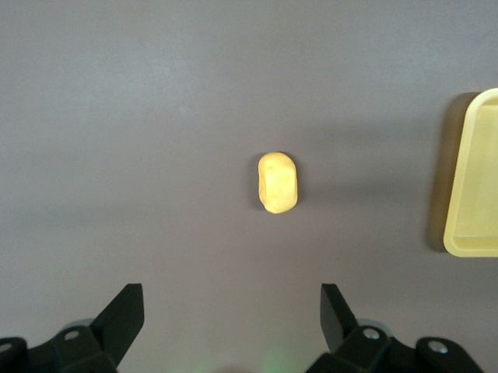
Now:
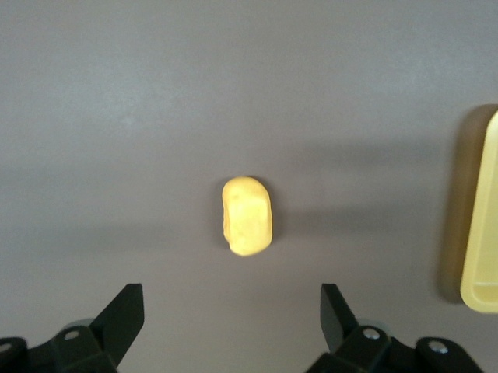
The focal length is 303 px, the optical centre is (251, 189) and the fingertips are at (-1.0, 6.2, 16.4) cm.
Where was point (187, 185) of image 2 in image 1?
[230, 159]
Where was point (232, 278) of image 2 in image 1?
[265, 232]
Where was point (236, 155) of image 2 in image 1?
[269, 135]
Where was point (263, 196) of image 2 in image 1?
[291, 167]
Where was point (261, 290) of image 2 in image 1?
[288, 241]
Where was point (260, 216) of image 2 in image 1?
[289, 182]
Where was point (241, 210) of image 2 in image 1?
[275, 178]
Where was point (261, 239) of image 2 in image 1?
[289, 200]
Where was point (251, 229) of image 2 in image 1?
[282, 192]
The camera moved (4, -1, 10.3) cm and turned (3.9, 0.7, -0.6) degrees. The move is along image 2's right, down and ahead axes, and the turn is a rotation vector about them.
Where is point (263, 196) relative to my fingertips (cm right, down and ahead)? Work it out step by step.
Match in image 1: (291, 167)
Lens distortion: small
With the camera's turn undone = (291, 167) rotated by (-3.9, -0.7, 0.6) degrees = (287, 188)
Shift in x = 287 − 263 = 24 px
Pixels from centre = 287 − 251 = 36 px
Depth = (focal length × move right − pixels from centre × move ahead) ÷ shift = (303 × 4 − 36 × 10.3) ÷ 24 = (1212 − 370.8) ÷ 24 = 841.2 ÷ 24 = 35.1 cm
Right of the camera = (x − centre x) × depth ÷ focal length = (263 − 251) × 35.1 ÷ 303 = 1.4 cm
Down from the camera = (y − centre y) × depth ÷ focal length = (196 − 189) × 35.1 ÷ 303 = 0.8 cm
From the fingertips = (right, down, depth) − fingertips = (1.4, 0.8, 35.1) − (-1.0, 6.2, 16.4) = (2.4, -5.4, 18.7) cm
Between the fingers? no
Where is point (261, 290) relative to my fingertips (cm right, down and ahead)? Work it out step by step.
Match in image 1: (288, 241)
Lens distortion: small
With the camera's turn undone = (288, 241) rotated by (-3.9, -0.7, 0.6) degrees = (284, 263)
Shift in y = 263 − 290 = -27 px
Pixels from centre = 263 − 189 = 74 px
Depth = (focal length × move down − pixels from centre × move ahead) ÷ shift = (303 × (-1) − 74 × 10.3) ÷ (-27) = (-303 − 762.2) ÷ (-27) = -1065.2 ÷ (-27) = 39.5 cm
Right of the camera = (x − centre x) × depth ÷ focal length = (261 − 251) × 39.5 ÷ 303 = 1.3 cm
Down from the camera = (y − centre y) × depth ÷ focal length = (290 − 189) × 39.5 ÷ 303 = 13.2 cm
From the fingertips = (right, down, depth) − fingertips = (1.3, 13.2, 39.5) − (-1.0, 6.2, 16.4) = (2.3, 7.0, 23.1) cm
Between the fingers? no
